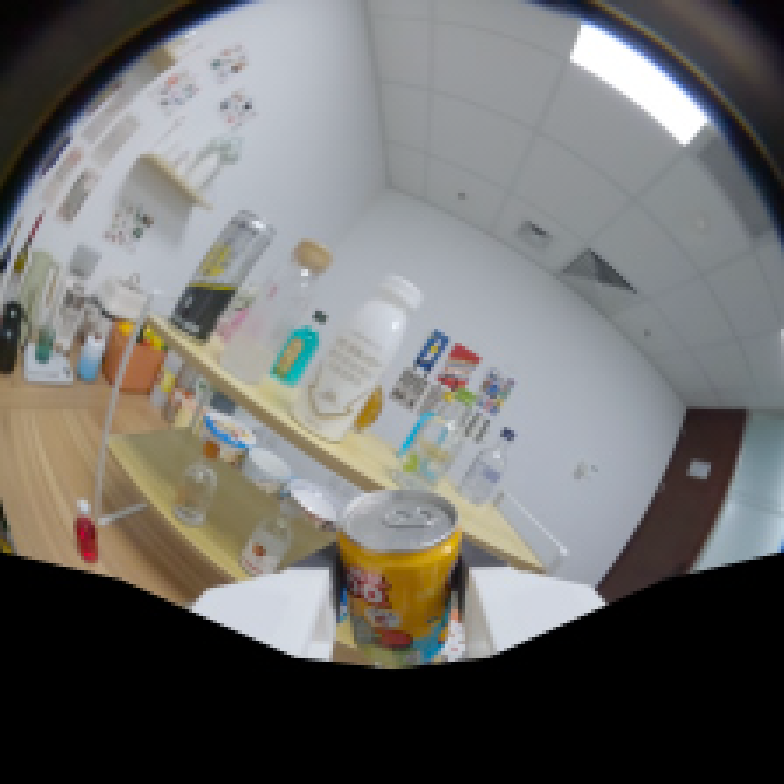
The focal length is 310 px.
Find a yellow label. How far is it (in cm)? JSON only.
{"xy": [218, 267], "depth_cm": 24.6}
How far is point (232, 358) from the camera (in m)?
0.247
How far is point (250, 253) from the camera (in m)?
0.261
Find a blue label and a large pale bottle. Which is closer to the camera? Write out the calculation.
Blue label: pixel (299, 351), depth ≈ 35.3 cm
Large pale bottle: pixel (362, 358), depth ≈ 23.8 cm
Depths: 23.8 < 35.3
Answer: large pale bottle
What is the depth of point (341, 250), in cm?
210.5
